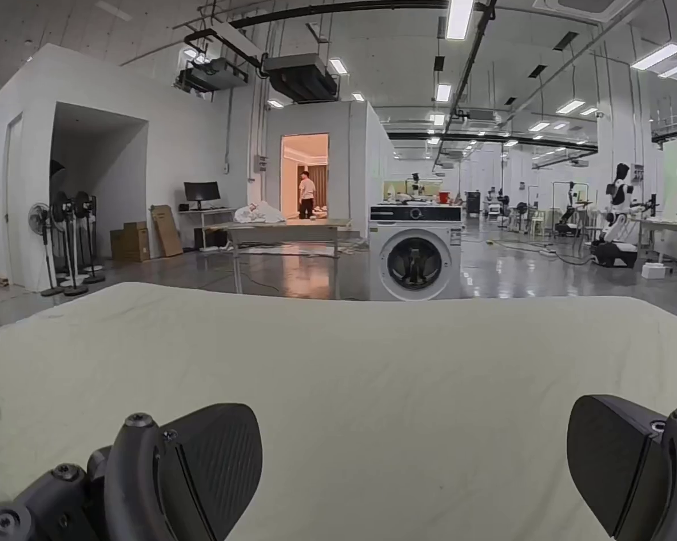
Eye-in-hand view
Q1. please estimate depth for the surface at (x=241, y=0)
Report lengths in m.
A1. 4.832

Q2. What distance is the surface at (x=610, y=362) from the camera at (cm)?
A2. 45.0

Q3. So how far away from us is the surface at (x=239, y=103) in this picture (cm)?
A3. 615.5

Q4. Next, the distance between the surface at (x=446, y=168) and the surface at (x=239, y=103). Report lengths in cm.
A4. 487.1

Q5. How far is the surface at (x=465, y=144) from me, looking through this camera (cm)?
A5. 674.8

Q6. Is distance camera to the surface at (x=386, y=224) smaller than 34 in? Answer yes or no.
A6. no

